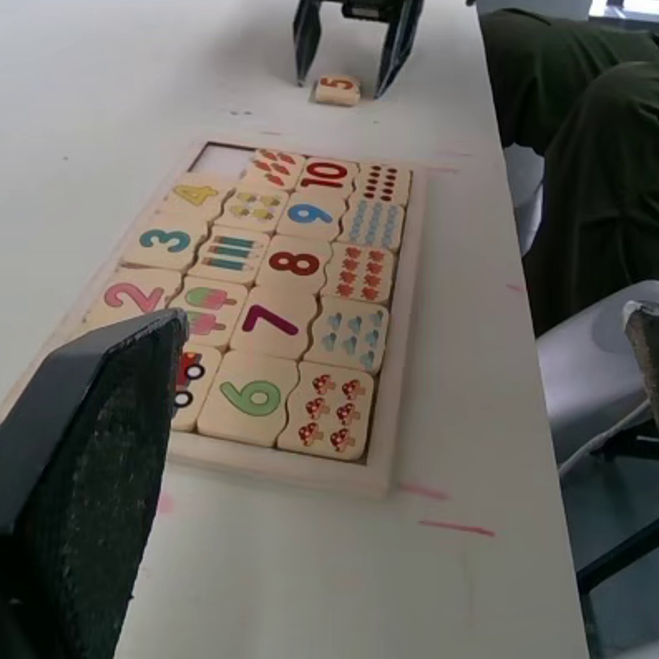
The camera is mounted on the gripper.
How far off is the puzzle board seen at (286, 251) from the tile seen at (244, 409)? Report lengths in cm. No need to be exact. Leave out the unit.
9
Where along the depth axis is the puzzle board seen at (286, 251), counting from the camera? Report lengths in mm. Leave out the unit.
289
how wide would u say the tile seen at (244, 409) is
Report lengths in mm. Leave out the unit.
25
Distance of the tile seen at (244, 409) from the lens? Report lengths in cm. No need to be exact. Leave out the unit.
22
